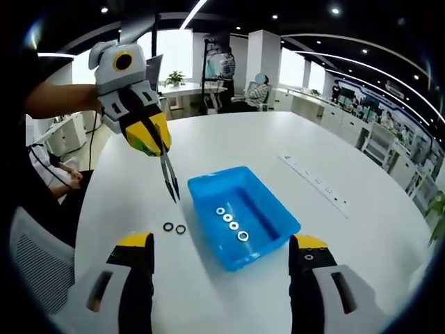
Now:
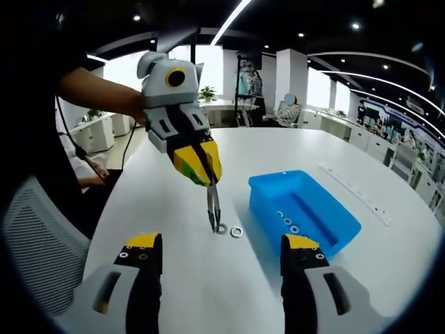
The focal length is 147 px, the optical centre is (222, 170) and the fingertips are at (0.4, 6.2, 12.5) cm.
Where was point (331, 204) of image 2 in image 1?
[271, 202]
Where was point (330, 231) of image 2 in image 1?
[273, 227]
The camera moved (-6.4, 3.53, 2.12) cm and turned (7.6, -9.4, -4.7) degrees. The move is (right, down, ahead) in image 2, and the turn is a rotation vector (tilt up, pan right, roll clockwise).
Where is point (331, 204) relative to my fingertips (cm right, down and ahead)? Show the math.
Match in image 1: (271, 202)
Lens distortion: too large to triangulate
Estimated depth ~ 18.6 cm
Right of the camera ~ 17.5 cm
Down from the camera ~ 5.6 cm
From the fingertips = (right, down, depth) - fingertips = (17.5, 5.6, 18.6) - (0.4, 6.2, 12.5) = (17.1, -0.6, 6.1) cm
If I closed now, would that point be between the fingertips? no
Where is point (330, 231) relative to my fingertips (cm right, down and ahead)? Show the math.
Match in image 1: (273, 227)
Lens distortion: too large to triangulate
Estimated depth ~ 17.8 cm
Right of the camera ~ 17.6 cm
Down from the camera ~ 10.0 cm
From the fingertips = (right, down, depth) - fingertips = (17.6, 10.0, 17.8) - (0.4, 6.2, 12.5) = (17.2, 3.8, 5.3) cm
If I closed now, would that point be between the fingertips? no
